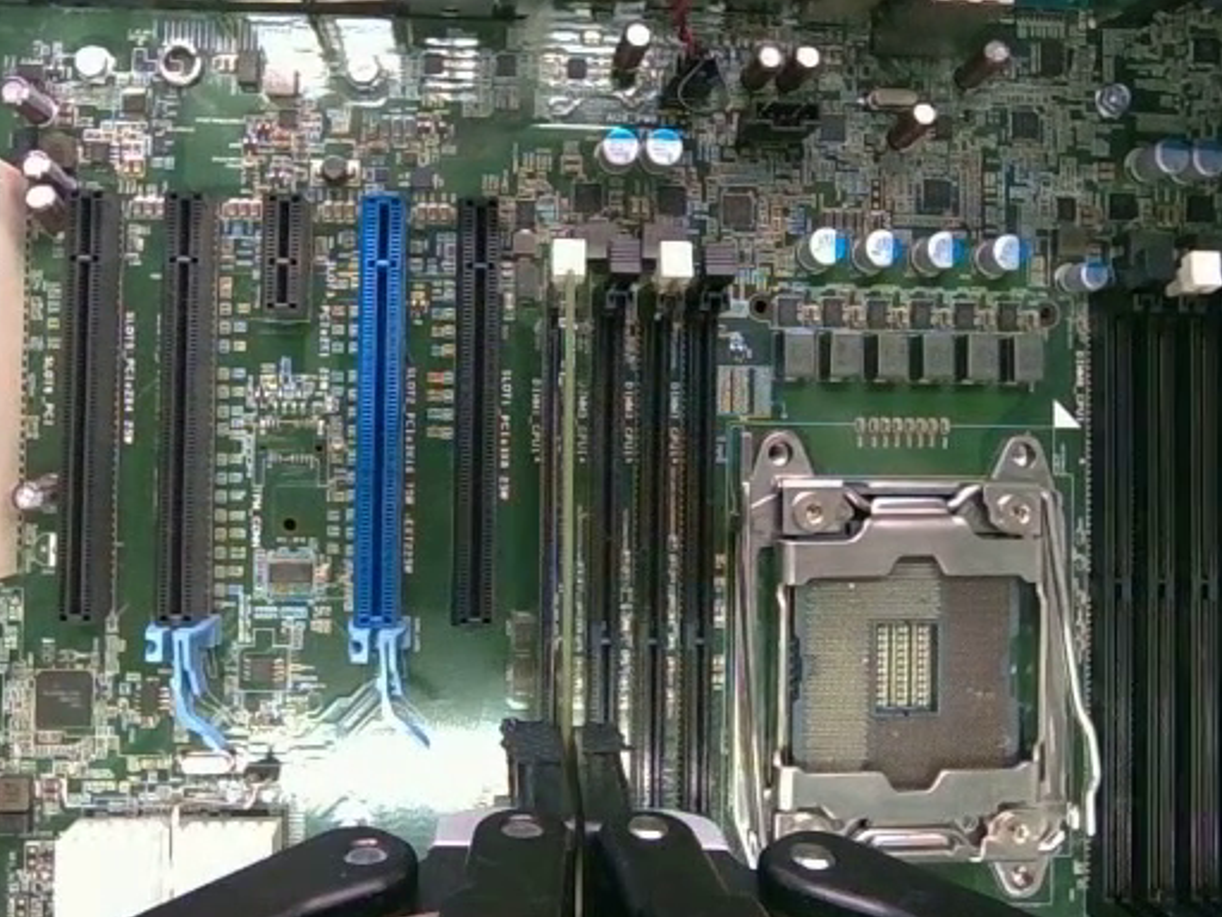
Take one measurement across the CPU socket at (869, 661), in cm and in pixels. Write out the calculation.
Real size ≈ 7.9 cm
Edges: (734, 657), (1080, 668)
Size in the image = √((1080 - 734)² + (668 - 657)²) = 346 px
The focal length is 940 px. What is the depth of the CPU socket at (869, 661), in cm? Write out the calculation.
Distance = focal length · real size / size in the image = 940 · 7.9 / 346 = 21.5 cm
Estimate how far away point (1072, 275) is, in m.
0.213
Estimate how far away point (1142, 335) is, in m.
0.213
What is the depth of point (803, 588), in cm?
20.7
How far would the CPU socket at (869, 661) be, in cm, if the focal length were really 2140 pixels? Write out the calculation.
Distance = focal length · real size / size in the image = 2140 · 7.9 / 346 = 48.9 cm
